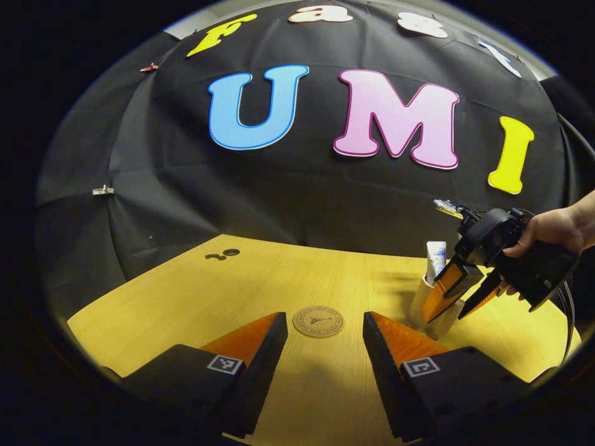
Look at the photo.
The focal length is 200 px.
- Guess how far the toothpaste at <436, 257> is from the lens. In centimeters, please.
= 28.3
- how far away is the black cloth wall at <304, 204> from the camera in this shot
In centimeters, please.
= 58.2
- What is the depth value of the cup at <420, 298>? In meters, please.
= 0.256
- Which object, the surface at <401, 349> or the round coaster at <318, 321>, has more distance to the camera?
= round coaster at <318, 321>
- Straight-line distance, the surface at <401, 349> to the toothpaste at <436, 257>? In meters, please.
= 0.277
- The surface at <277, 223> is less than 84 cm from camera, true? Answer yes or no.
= Yes
